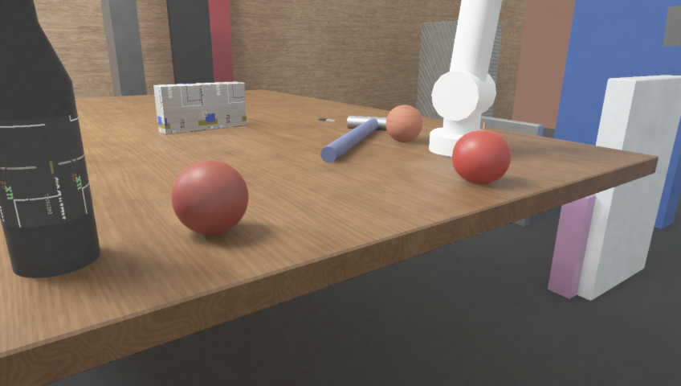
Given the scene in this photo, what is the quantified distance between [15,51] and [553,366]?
53.68 inches

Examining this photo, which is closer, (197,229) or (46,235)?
(46,235)

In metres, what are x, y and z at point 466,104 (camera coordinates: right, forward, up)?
(0.189, 0.675, 0.133)

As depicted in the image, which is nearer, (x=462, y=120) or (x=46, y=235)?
(x=46, y=235)

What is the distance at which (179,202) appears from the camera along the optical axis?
0.377m

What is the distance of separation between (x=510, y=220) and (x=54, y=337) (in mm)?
448

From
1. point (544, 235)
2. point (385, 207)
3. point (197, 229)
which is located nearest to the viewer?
point (197, 229)

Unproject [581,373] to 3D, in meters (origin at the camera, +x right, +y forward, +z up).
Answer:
(0.651, 1.211, -0.487)

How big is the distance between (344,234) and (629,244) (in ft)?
5.301

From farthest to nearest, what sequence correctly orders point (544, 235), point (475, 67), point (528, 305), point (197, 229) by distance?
point (544, 235) > point (528, 305) > point (475, 67) > point (197, 229)

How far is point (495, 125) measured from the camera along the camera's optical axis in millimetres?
2242

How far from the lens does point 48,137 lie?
1.011 feet

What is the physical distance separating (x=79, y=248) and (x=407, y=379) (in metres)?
1.025

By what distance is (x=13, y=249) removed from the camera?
325 mm

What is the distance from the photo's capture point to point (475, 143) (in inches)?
21.33

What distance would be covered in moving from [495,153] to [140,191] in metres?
0.421

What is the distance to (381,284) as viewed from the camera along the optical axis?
1661 mm

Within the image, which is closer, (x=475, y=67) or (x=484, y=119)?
(x=475, y=67)

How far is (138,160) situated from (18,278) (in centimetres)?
36.8

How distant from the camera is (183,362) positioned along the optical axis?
1239 mm

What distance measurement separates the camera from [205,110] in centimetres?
91.3

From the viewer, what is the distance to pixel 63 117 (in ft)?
1.035

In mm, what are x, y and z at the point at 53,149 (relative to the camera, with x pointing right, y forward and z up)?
(-200, 312, 30)
